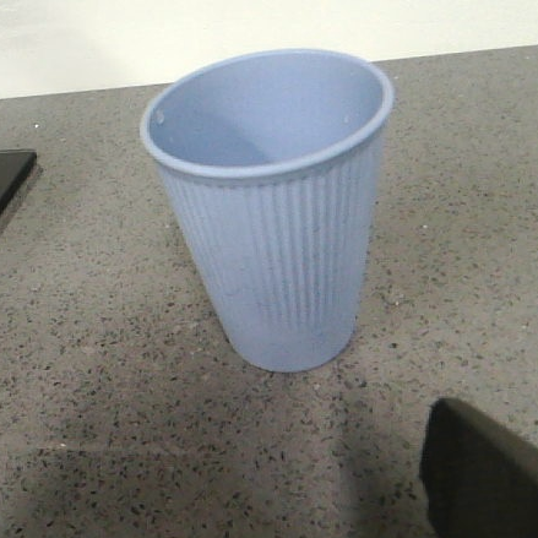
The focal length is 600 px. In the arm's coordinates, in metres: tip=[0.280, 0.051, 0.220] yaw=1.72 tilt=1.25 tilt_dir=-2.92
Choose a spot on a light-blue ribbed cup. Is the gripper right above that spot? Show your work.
Light-blue ribbed cup: pixel (265, 141)
Where the gripper would land: below the image
Offset right in the image ≈ 0.022 m
Offset up in the image ≈ 0.151 m
Image right, in the arm's axes = (cos(yaw), sin(yaw)) = (cos(1.72), sin(1.72)) = (-0.149, 0.989)
Image up, in the arm's axes = (-sin(yaw), cos(yaw)) = (-0.989, -0.149)
Move = offset right × image right + offset up × image up = 0.022 × (-0.149, 0.989) + 0.151 × (-0.989, -0.149) = (-0.153, -0.001) m
New position = tip + move = (0.280, 0.051) + (-0.153, -0.001) = (0.127, 0.050) m
Length of the move = √((-0.153)² + (-0.001)²) = 0.153 m
Lined up (within 0.02 m)? 0.153 ≥ 0.02, so no
